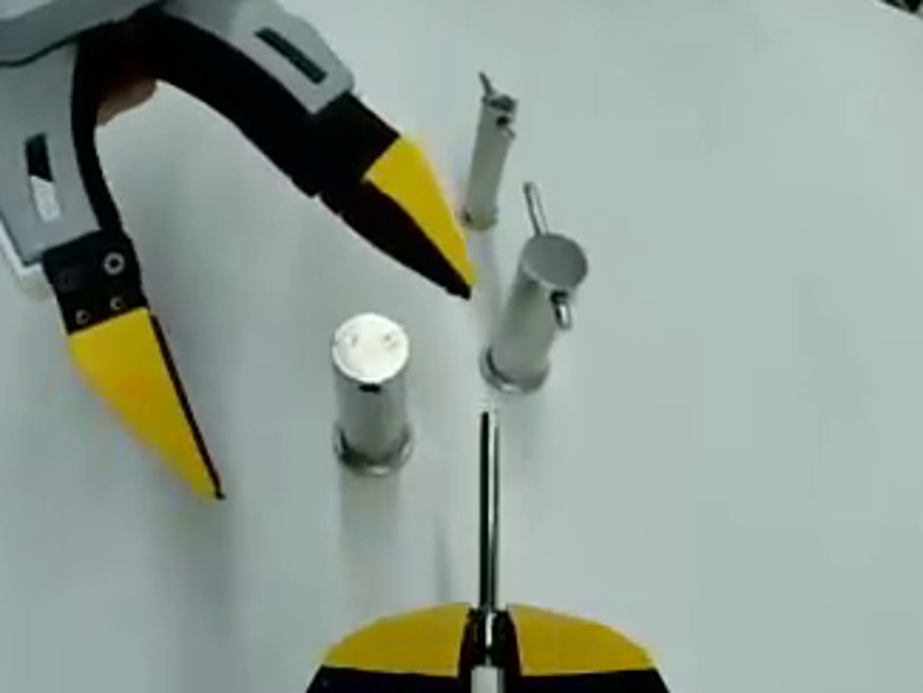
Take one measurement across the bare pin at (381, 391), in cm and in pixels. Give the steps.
Physical span ≈ 1.8 cm
Edge pixels: (336, 391), (407, 391)
Span in the image = 407 − 336 = 71 px
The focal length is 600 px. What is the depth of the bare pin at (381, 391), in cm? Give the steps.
Depth = focal length × physical span ÷ span in the image = 600 × 1.8 ÷ 71 = 15.2 cm
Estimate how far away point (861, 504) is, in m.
0.20
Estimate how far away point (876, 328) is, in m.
0.26
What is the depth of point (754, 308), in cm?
25.0
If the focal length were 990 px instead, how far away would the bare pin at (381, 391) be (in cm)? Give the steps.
Depth = focal length × physical span ÷ span in the image = 990 × 1.8 ÷ 71 = 25.1 cm
